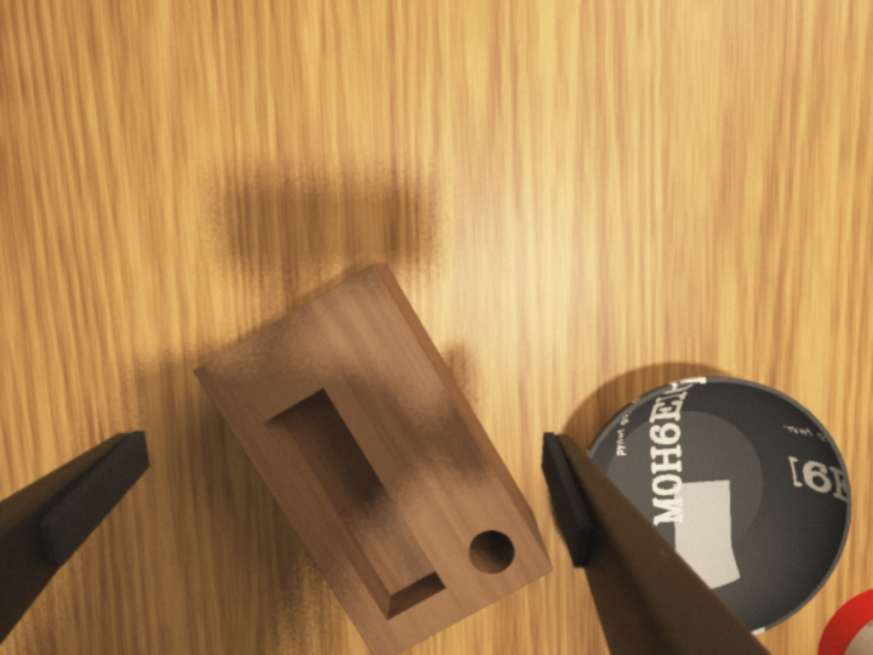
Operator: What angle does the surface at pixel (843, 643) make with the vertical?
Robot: 1°
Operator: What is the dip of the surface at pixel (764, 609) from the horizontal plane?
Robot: 73°
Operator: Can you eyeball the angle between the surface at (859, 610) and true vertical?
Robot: 0°
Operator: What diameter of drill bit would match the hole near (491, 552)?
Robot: 1.7 cm
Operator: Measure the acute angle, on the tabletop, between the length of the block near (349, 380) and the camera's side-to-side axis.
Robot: 60°
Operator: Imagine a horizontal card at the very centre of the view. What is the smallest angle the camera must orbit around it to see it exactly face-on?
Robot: 6°
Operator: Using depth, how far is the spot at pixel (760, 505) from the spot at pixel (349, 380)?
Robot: 18.3 cm
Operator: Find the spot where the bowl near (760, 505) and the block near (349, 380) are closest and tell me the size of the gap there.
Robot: 1.1 cm
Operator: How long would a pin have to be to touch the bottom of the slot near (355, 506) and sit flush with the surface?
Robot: 1.7 cm
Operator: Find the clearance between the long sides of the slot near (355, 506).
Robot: 2.5 cm
